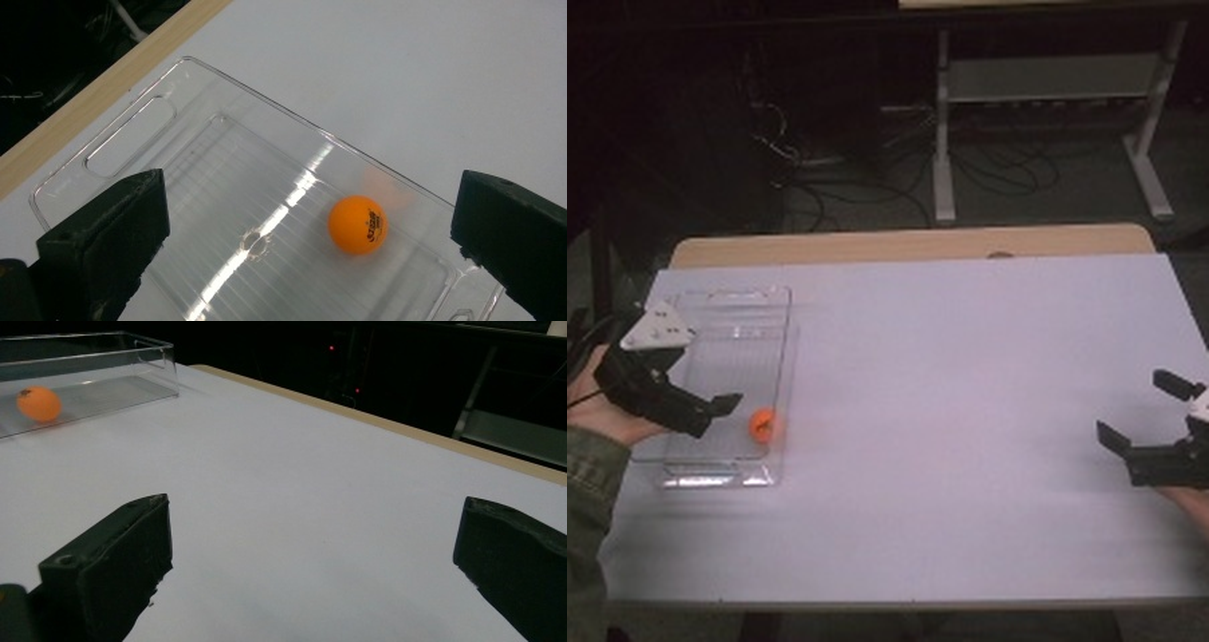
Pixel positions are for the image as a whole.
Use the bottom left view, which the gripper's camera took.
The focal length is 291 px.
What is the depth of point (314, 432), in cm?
38.3
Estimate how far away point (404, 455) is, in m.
0.342
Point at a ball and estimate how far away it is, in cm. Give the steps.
Position in the image: (39, 403)
Edge pixels: (38, 387), (38, 422)
Span in pixels = 422 - 387 = 35 px
Real span: about 4.2 cm
Distance from the camera = focal length * real span / span in pixels = 291 * 4.2 / 35 = 34.9 cm
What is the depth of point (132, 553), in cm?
6.9
